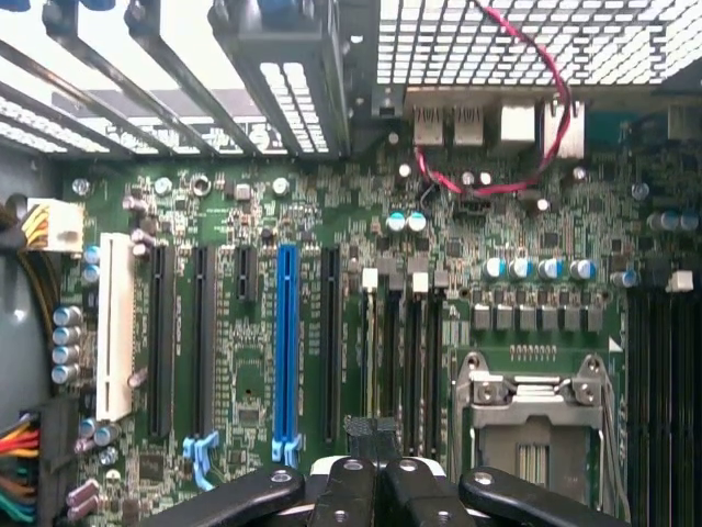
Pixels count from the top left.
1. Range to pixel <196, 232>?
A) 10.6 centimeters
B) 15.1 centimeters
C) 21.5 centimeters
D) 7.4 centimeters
C) 21.5 centimeters
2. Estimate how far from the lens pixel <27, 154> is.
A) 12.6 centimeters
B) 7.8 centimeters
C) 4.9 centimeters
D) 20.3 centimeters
D) 20.3 centimeters
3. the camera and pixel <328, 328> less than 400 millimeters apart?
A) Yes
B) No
A) Yes
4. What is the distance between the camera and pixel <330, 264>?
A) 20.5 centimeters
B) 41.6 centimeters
A) 20.5 centimeters
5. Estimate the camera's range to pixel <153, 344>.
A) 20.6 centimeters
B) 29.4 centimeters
A) 20.6 centimeters
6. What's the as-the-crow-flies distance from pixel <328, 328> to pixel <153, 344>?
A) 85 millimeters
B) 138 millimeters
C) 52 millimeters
A) 85 millimeters
